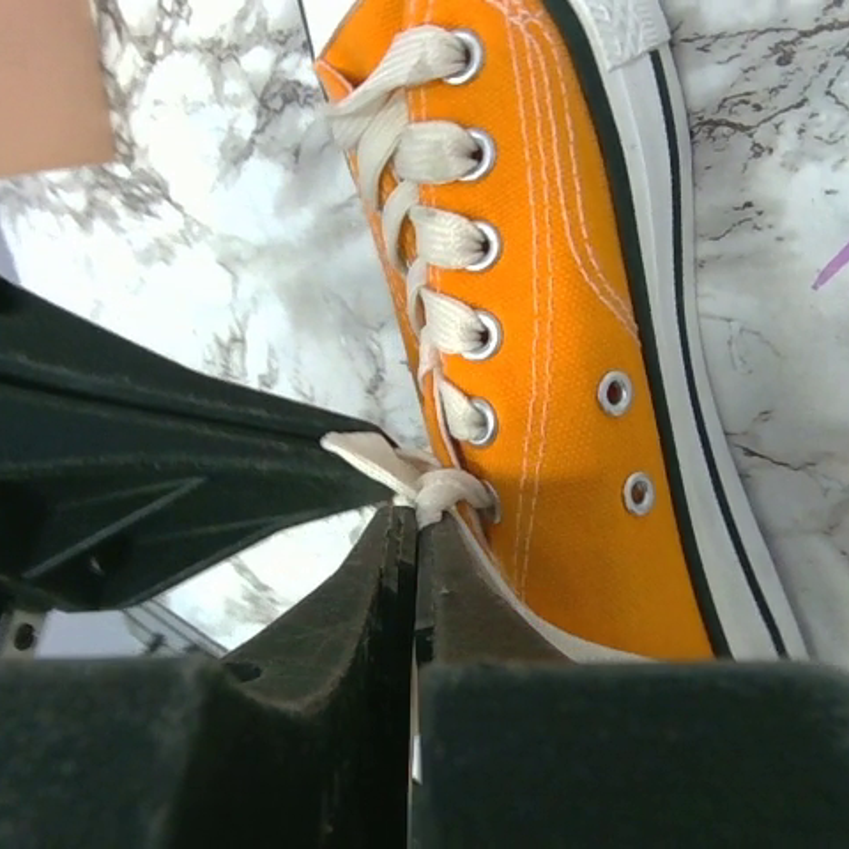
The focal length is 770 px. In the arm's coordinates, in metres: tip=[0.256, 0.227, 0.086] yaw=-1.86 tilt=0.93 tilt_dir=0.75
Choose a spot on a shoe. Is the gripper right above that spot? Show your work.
Shoe: at (508, 124)
Where the gripper would land: (648, 419)
Error right in the image ~ -0.007 m
Error up in the image ~ 0.071 m
Image right, in the arm's axes = (cos(yaw), sin(yaw)) = (cos(-1.86), sin(-1.86)) = (-0.285, -0.958)
Image up, in the arm's axes = (-sin(yaw), cos(yaw)) = (0.958, -0.285)
Move = error right * image right + error up * image up = -0.007 * (-0.285, -0.958) + 0.071 * (0.958, -0.285) = (0.070, -0.014) m
New position = tip + move = (0.256, 0.227) + (0.070, -0.014) = (0.326, 0.213) m
Distance to move = sqrt(0.070**2 + (-0.014)**2) = 0.071 m
Lined up (within 0.02 m)? 0.071 >= 0.02, so no
